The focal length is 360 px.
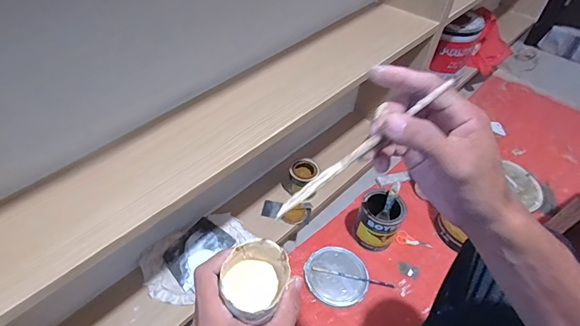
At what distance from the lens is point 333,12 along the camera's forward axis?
0.797 metres

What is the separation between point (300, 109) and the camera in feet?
2.018

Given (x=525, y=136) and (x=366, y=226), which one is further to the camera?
(x=525, y=136)

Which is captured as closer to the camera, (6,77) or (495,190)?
(495,190)

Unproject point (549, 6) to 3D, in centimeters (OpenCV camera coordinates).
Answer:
(108.7, -66.1, 162.4)

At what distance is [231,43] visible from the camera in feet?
2.472

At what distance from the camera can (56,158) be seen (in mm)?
629

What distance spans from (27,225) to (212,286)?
0.351 m

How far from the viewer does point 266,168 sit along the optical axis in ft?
3.054

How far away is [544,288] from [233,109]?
529 mm

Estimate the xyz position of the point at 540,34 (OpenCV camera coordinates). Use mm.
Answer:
(1107, -571, 1708)

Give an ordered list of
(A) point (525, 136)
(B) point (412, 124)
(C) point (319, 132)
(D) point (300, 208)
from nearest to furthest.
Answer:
(B) point (412, 124), (D) point (300, 208), (C) point (319, 132), (A) point (525, 136)

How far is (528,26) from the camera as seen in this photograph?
1705 millimetres

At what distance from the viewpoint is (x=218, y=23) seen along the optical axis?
28.64 inches

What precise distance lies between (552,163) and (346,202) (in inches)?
28.28

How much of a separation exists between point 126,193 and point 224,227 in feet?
1.035

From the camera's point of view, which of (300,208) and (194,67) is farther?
(300,208)

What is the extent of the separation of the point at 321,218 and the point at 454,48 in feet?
2.061

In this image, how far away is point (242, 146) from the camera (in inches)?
22.25

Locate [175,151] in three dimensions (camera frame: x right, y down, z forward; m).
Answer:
(-0.195, -0.019, 0.593)

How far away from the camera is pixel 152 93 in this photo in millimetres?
726

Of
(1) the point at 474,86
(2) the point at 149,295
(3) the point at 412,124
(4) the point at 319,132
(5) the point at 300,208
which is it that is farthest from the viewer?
(1) the point at 474,86

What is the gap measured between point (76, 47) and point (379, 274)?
82.1 centimetres
